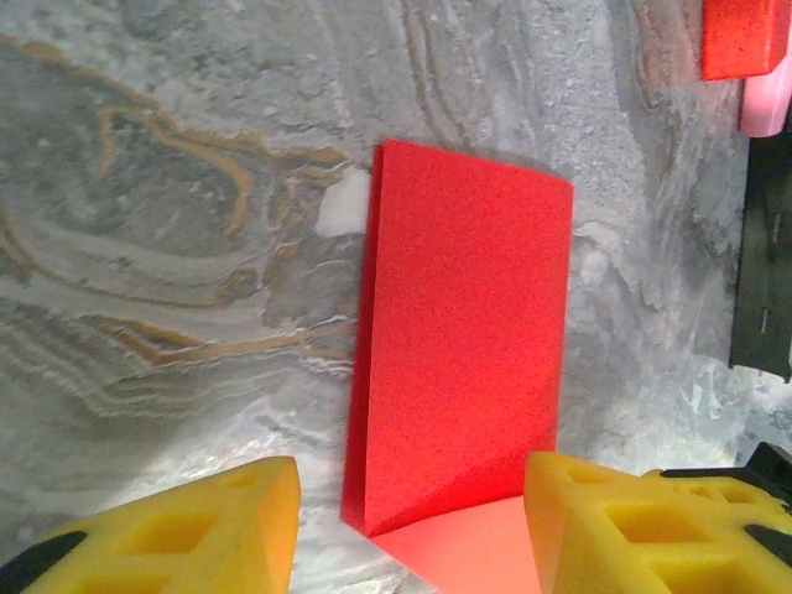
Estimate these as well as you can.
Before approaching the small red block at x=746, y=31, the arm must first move 15.9 centimetres right and 8.7 centimetres up.
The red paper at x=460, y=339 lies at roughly 14.7 centimetres from the camera.
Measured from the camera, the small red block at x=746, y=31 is 22.6 centimetres away.
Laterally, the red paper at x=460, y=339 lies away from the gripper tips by 1.6 centimetres right.
